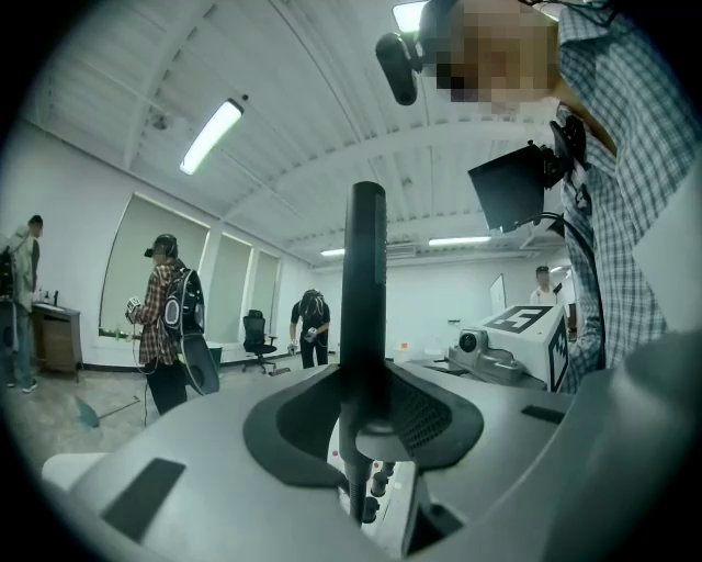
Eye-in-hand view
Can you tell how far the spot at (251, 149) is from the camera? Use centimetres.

~146.5 centimetres

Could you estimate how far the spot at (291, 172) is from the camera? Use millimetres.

~1860 millimetres

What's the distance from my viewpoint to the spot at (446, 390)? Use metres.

~0.061 metres

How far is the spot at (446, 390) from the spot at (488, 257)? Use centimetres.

~508.5 centimetres

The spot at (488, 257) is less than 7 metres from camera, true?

yes

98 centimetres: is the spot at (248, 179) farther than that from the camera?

yes

